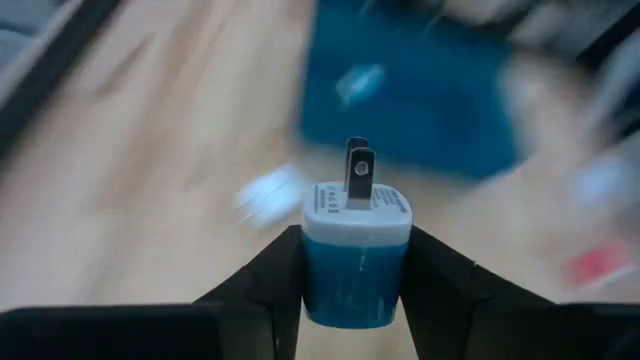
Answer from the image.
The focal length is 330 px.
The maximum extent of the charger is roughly 5.7 cm.
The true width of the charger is 3.0 cm.
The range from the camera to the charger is 9.4 cm.
